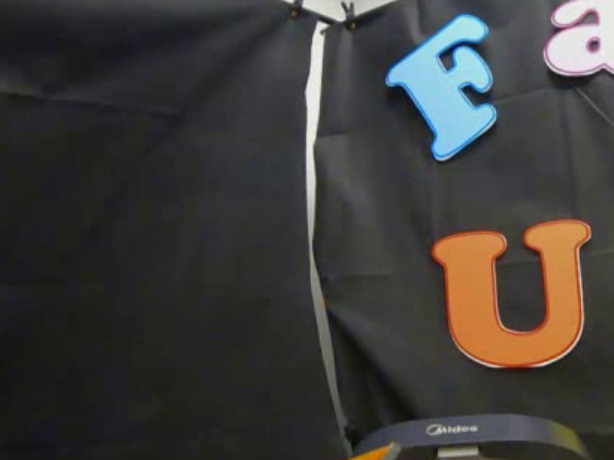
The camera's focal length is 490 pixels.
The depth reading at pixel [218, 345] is 924 millimeters.
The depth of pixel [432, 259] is 916 millimeters.
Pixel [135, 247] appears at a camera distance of 874 millimeters.
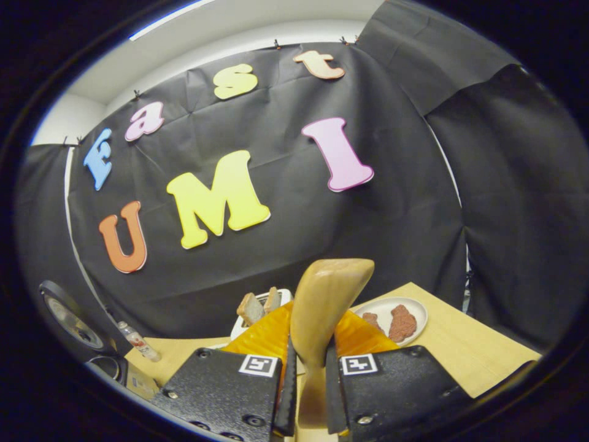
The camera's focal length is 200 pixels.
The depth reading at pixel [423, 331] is 295 millimeters.
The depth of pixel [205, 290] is 620 millimeters.
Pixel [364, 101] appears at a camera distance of 629 millimeters.
